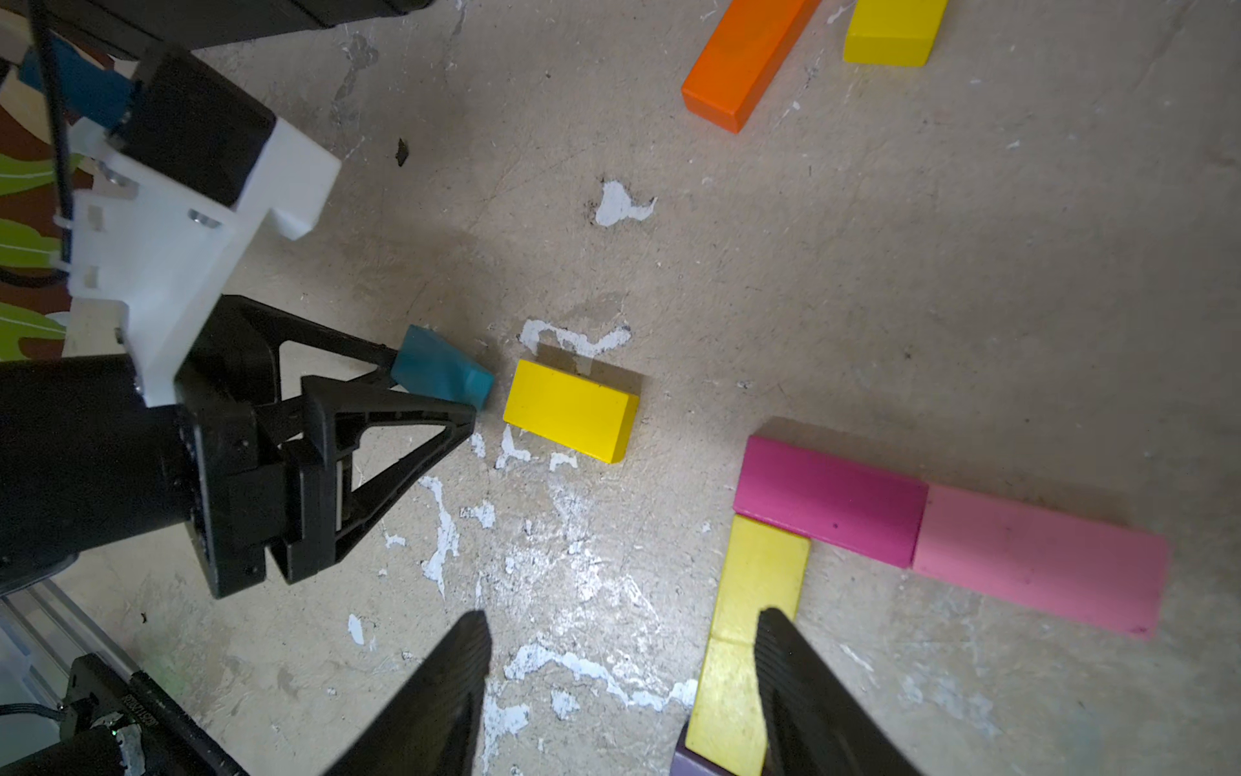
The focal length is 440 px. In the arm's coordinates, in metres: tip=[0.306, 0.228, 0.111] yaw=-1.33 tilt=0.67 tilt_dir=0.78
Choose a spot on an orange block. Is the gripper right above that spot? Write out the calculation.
Orange block: pixel (760, 28)
Where the gripper would land: (706, 536)
Offset right in the image ≈ 0.027 m
Offset up in the image ≈ 0.195 m
Image right, in the arm's axes = (cos(yaw), sin(yaw)) = (cos(-1.33), sin(-1.33)) = (0.238, -0.971)
Image up, in the arm's axes = (-sin(yaw), cos(yaw)) = (0.971, 0.238)
Move = offset right · image right + offset up · image up = 0.027 · (0.238, -0.971) + 0.195 · (0.971, 0.238) = (0.196, 0.020) m
Goal = tip + move = (0.306, 0.228) + (0.196, 0.020) = (0.502, 0.248) m
Length of the move = √(0.196² + 0.020²) = 0.197 m
Lined up (within 0.02 m)? 0.197 ≥ 0.02, so no
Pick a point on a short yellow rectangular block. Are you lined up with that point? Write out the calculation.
Short yellow rectangular block: pixel (764, 561)
Where the gripper would land: (706, 536)
Offset right in the image ≈ 0.024 m
Offset up in the image ≈ -0.004 m
Image right, in the arm's axes = (cos(yaw), sin(yaw)) = (cos(-1.33), sin(-1.33)) = (0.238, -0.971)
Image up, in the arm's axes = (-sin(yaw), cos(yaw)) = (0.971, 0.238)
Move = offset right · image right + offset up · image up = 0.024 · (0.238, -0.971) + (-0.004) · (0.971, 0.238) = (0.002, -0.024) m
Goal = tip + move = (0.306, 0.228) + (0.002, -0.024) = (0.308, 0.204) m
Length of the move = √(0.002² + (-0.024)²) = 0.024 m
Lined up (within 0.02 m)? 0.024 ≥ 0.02, so no
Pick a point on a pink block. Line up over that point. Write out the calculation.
Pink block: pixel (1070, 567)
Where the gripper would land: (706, 536)
Offset right in the image ≈ 0.113 m
Offset up in the image ≈ 0.004 m
Image right, in the arm's axes = (cos(yaw), sin(yaw)) = (cos(-1.33), sin(-1.33)) = (0.238, -0.971)
Image up, in the arm's axes = (-sin(yaw), cos(yaw)) = (0.971, 0.238)
Move = offset right · image right + offset up · image up = 0.113 · (0.238, -0.971) + 0.004 · (0.971, 0.238) = (0.031, -0.109) m
Goal = tip + move = (0.306, 0.228) + (0.031, -0.109) = (0.337, 0.119) m
Length of the move = √(0.031² + (-0.109)²) = 0.113 m
Lined up before moving (within 0.02 m)? 0.113 ≥ 0.02, so no
